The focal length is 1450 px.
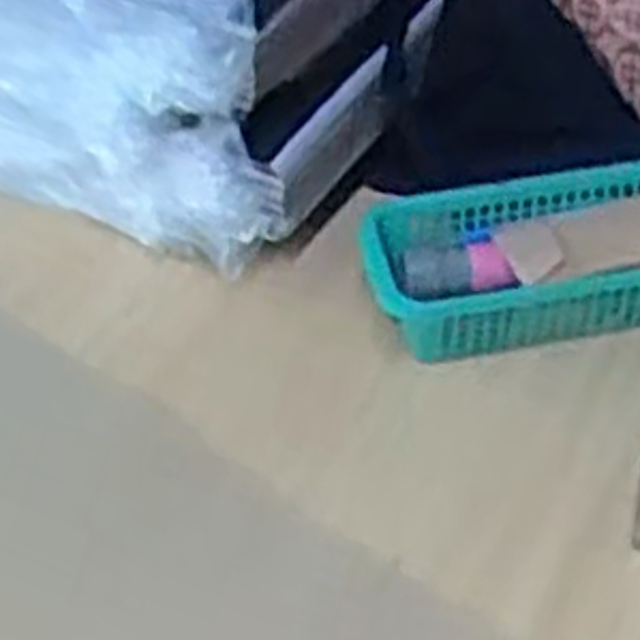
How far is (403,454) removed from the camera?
28.54 inches

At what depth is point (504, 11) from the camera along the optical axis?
0.821m

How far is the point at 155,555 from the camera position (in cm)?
65.4

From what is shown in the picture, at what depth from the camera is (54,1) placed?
0.740 meters

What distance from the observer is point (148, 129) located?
74.5 cm

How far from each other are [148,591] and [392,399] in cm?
17.1

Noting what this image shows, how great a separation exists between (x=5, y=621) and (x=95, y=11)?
0.984 ft

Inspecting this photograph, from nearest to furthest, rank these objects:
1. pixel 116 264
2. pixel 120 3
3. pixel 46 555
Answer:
pixel 46 555
pixel 120 3
pixel 116 264

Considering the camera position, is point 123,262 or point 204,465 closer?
point 204,465

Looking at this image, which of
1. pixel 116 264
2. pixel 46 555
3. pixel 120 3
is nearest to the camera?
pixel 46 555

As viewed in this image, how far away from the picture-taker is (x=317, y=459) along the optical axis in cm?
72.1

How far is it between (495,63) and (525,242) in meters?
0.143

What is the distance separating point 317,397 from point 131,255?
15.0 centimetres

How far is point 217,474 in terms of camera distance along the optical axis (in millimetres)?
701

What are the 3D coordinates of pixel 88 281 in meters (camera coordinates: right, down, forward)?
(-0.128, -0.021, 0.809)

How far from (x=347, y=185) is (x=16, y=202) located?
199mm

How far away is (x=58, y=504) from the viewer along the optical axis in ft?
2.180

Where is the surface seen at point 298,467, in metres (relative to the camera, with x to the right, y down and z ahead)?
(-0.010, 0.073, 0.716)

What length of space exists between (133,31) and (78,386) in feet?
0.576

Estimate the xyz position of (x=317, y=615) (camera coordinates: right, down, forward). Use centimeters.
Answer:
(-0.1, 12.9, 63.3)

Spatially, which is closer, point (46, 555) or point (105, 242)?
point (46, 555)

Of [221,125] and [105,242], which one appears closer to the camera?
[221,125]

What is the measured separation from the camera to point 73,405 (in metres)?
0.710
